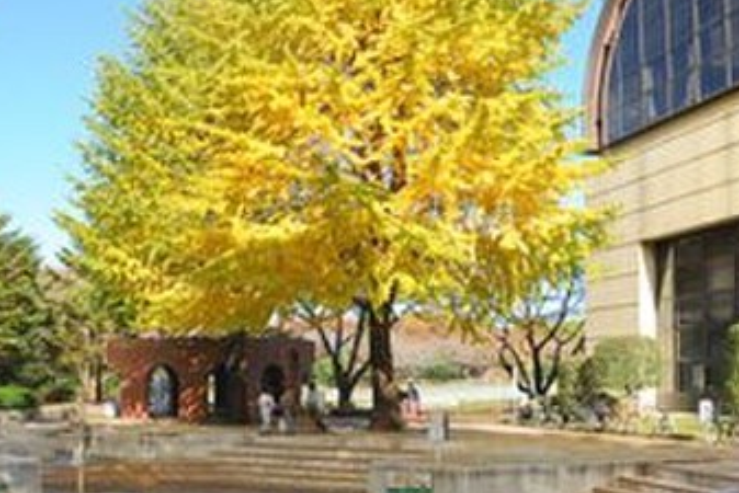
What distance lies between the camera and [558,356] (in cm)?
4722

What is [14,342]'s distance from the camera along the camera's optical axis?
3408 cm

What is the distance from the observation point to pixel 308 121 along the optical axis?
2066 cm

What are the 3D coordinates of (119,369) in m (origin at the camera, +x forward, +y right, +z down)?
(32.82, -7.71, 3.80)

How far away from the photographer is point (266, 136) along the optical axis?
72.8 feet

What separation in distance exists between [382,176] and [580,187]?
392cm

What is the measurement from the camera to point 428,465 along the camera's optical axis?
17.4 meters

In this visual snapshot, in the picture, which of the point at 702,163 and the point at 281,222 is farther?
the point at 702,163

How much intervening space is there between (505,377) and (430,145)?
158ft

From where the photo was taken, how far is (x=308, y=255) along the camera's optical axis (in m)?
21.2

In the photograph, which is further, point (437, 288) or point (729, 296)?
point (729, 296)

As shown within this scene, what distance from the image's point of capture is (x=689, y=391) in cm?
3475

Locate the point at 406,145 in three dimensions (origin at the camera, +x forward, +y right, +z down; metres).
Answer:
(21.52, 0.71, -2.00)

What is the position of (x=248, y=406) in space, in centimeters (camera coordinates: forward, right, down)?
(3216, -361, 475)

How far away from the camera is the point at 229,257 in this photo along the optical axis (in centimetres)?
2167

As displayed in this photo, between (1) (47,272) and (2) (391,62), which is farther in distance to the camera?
(1) (47,272)

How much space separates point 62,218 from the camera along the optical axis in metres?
29.6

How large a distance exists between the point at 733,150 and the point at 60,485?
20.7m

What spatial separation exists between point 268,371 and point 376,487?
1604cm

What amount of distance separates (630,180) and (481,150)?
18134 millimetres

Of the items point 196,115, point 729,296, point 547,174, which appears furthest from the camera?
point 729,296

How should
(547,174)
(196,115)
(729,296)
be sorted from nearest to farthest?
(547,174), (196,115), (729,296)

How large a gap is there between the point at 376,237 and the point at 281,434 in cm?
611
